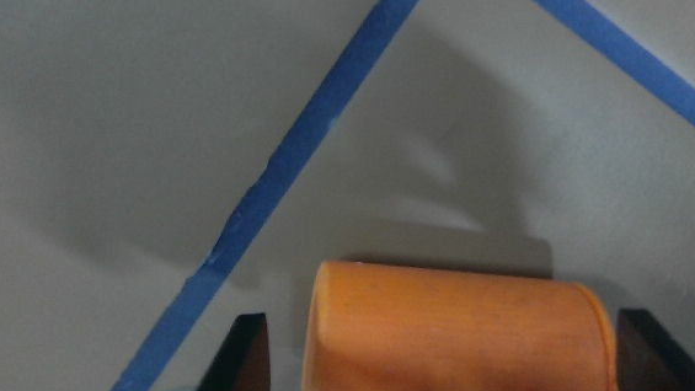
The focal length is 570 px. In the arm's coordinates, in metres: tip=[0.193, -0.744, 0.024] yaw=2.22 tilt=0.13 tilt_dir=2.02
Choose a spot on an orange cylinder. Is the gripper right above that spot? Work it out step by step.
Orange cylinder: at (410, 339)
Spot straight below the gripper: (437, 324)
Error right in the image ~ -0.009 m
Error up in the image ~ 0.004 m
Image right, in the arm's axes = (cos(yaw), sin(yaw)) = (cos(2.22), sin(2.22)) = (-0.605, 0.797)
Image up, in the arm's axes = (-sin(yaw), cos(yaw)) = (-0.797, -0.605)
Move = error right * image right + error up * image up = -0.009 * (-0.605, 0.797) + 0.004 * (-0.797, -0.605) = (0.002, -0.010) m
Target = tip + move = (0.193, -0.744) + (0.002, -0.010) = (0.195, -0.754) m
Length of the move = sqrt(0.002**2 + (-0.010)**2) = 0.010 m
Lined up (within 0.02 m)? 0.010 < 0.02, so yes
